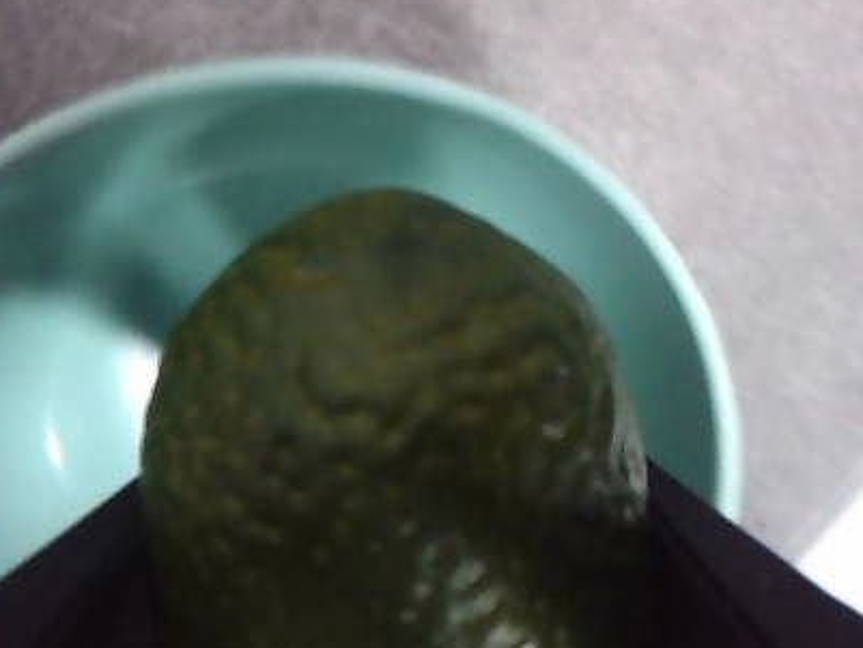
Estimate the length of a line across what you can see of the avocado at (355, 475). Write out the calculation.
Physical size ≈ 5.2 cm
Edges: (143, 475), (644, 475)
Size in pixels = 644 − 143 = 501 px
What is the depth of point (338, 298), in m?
0.095
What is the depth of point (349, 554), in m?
0.089
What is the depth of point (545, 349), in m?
0.097
